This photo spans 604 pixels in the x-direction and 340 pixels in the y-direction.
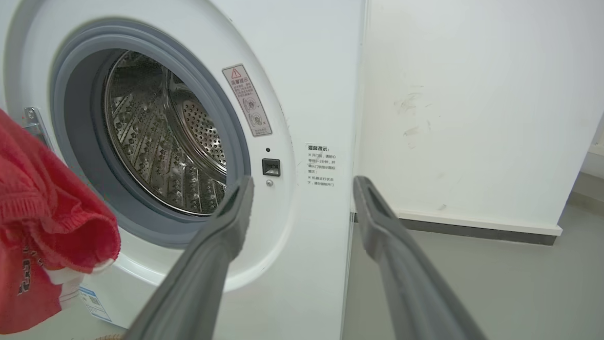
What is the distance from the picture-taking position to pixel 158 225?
0.45 metres

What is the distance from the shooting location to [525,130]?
0.73m

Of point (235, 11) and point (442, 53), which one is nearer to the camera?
point (235, 11)

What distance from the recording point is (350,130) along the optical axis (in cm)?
25.1

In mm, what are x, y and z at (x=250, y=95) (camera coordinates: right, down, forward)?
(-58, -84, 281)

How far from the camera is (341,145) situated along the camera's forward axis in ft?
0.85

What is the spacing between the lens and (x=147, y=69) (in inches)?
23.47

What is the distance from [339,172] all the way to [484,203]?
81.0 cm

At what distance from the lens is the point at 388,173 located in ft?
2.93

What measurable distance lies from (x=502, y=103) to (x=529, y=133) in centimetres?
12.5

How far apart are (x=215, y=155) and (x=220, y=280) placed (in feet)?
2.54

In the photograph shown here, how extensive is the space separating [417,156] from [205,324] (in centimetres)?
88.5

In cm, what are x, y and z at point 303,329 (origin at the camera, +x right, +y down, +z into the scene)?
(0.2, 25.6, 40.1)

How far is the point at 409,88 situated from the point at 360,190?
0.78m

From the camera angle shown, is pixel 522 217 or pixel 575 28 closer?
pixel 575 28

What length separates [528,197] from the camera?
0.79 metres

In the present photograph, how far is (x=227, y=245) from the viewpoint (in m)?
0.08

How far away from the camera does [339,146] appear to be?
26.1 centimetres

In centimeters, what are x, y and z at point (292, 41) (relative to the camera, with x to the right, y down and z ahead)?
(-0.9, -11.8, 23.1)

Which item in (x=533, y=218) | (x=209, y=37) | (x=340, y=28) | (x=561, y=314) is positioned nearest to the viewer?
(x=340, y=28)

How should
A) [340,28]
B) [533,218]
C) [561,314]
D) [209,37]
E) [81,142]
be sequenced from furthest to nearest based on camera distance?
[533,218], [561,314], [81,142], [209,37], [340,28]

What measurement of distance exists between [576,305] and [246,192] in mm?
980
